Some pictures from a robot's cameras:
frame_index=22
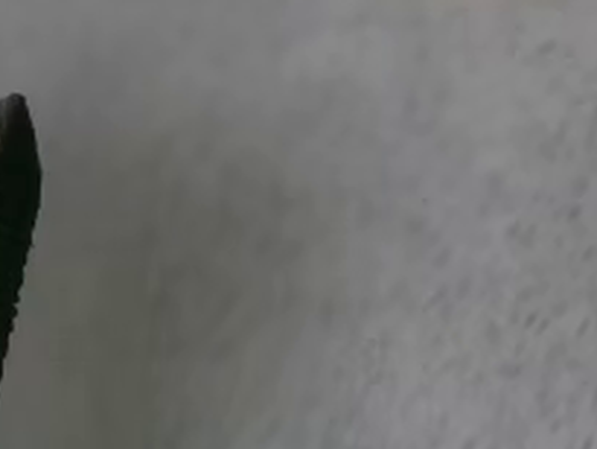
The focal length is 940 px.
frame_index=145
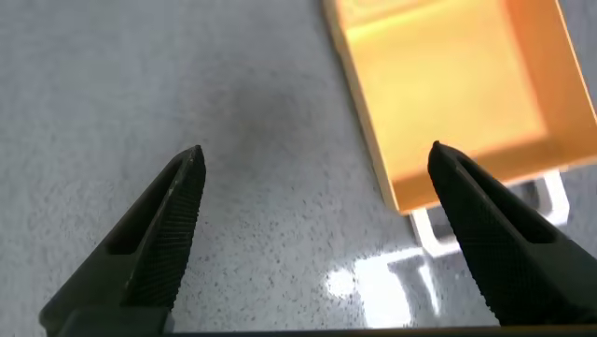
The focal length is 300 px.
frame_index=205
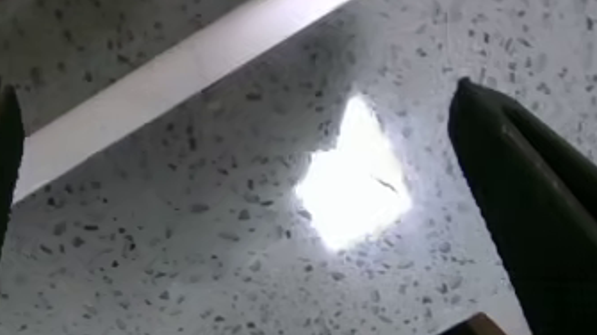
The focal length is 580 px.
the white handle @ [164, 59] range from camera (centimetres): 13.6
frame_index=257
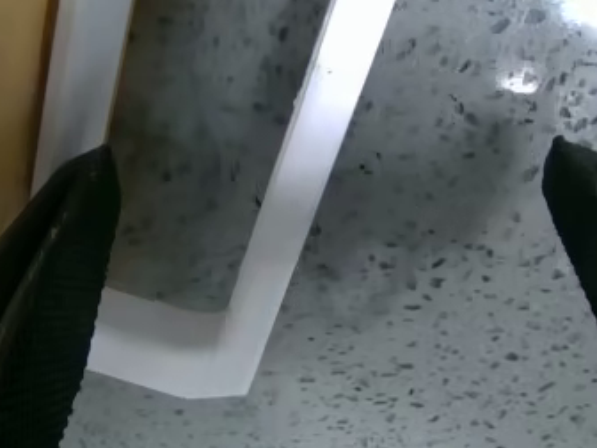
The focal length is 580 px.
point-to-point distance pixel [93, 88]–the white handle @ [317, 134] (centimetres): 5.2
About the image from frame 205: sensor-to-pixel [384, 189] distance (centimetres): 18.8
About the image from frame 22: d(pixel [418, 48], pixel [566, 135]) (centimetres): 7.3
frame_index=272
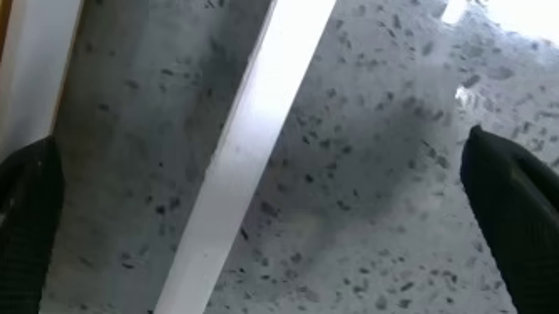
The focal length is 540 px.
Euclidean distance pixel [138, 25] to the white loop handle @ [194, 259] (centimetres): 6.5
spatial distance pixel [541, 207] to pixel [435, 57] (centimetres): 6.1
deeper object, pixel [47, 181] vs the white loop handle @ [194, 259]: white loop handle @ [194, 259]
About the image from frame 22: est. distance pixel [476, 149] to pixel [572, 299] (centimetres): 7.2
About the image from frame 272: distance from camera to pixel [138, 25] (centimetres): 14.4
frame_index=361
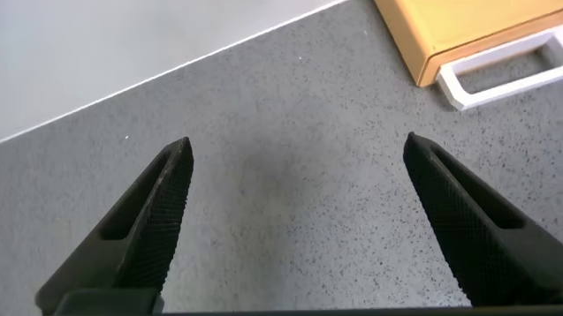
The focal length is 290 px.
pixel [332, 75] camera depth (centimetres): 45.8
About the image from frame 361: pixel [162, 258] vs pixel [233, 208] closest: pixel [162, 258]
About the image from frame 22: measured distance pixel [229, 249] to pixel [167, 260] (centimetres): 2.8
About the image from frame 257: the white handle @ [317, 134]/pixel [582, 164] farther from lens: white handle @ [317, 134]
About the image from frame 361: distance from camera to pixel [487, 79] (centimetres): 39.5
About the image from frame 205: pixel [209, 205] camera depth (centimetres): 17.8
